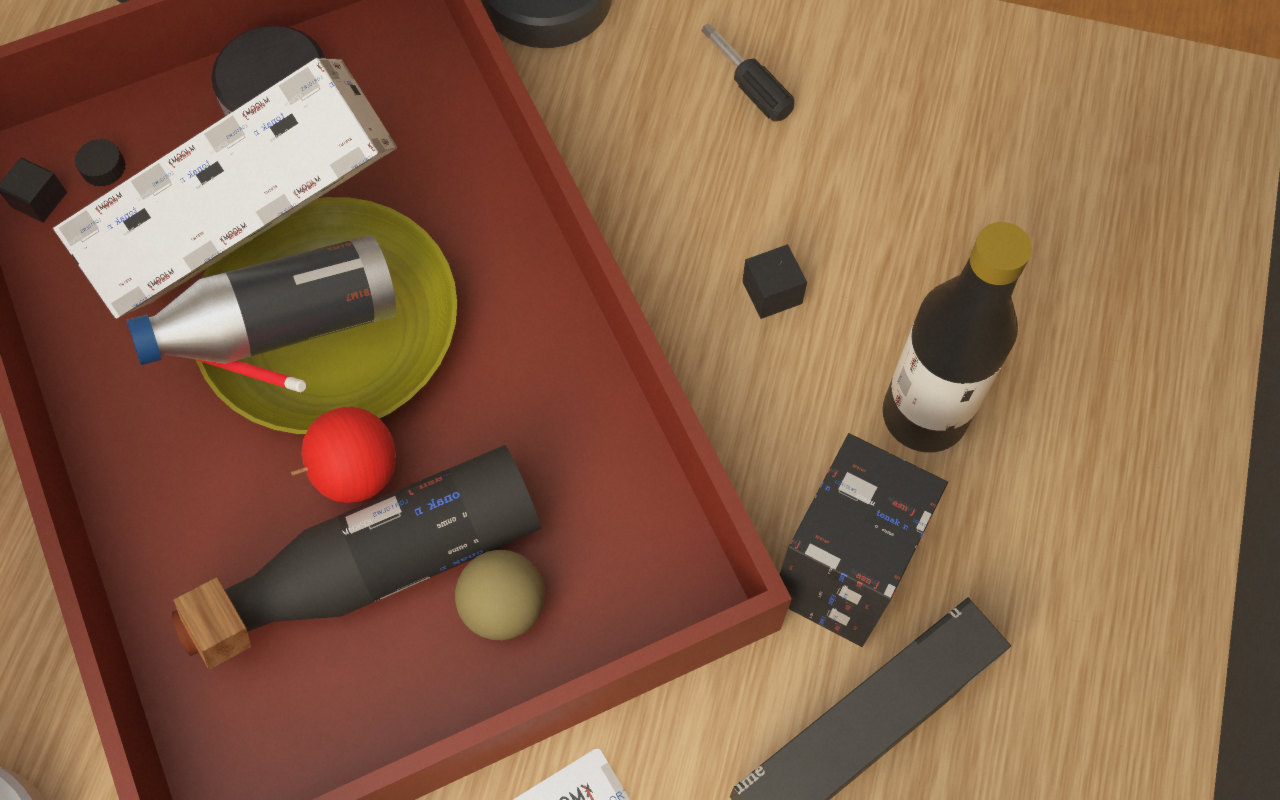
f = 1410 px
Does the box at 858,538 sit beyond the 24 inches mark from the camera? yes
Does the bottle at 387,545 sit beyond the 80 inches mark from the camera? no
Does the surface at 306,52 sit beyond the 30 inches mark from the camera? yes
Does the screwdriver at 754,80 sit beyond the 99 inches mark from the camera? no
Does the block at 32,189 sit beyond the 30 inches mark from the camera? yes
